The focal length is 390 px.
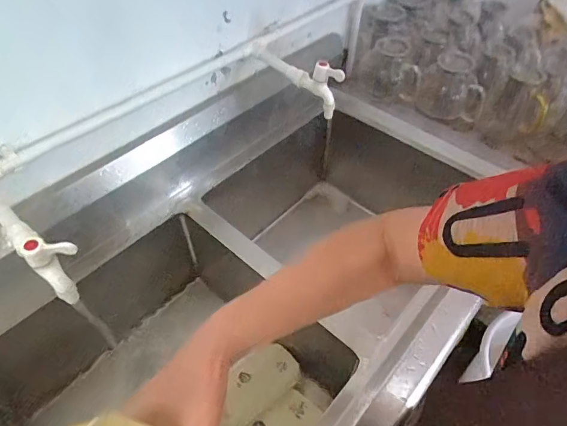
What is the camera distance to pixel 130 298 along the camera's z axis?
31.02 inches

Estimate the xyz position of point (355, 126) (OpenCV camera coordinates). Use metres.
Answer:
(0.182, -0.218, 0.988)

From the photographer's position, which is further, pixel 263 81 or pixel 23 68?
pixel 23 68

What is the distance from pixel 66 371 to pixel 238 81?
2.366 feet

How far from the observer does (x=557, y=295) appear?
20.7 cm

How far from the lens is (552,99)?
80.7 cm

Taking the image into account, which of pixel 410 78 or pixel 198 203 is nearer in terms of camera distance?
pixel 198 203

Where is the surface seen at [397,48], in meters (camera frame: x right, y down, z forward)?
(0.283, -0.408, 0.973)

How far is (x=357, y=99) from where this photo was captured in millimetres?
1032

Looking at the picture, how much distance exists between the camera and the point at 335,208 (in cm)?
113.6

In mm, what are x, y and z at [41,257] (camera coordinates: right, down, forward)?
(-276, 51, 447)

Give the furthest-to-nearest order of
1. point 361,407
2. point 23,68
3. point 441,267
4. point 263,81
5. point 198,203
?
point 23,68 → point 263,81 → point 198,203 → point 361,407 → point 441,267

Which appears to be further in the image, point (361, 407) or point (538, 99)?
point (538, 99)

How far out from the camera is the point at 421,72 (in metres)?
0.920

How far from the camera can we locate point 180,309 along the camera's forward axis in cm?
82.9

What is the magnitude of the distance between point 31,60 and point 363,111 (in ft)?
3.265

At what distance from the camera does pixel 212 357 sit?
0.323 m

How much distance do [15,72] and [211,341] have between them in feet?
4.168

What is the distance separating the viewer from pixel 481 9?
920 millimetres

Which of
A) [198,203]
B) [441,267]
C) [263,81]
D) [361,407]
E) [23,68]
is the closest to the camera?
[441,267]

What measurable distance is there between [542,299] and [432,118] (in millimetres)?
791

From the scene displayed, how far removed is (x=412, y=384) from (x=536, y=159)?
0.572 metres

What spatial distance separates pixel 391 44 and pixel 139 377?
95.1 centimetres
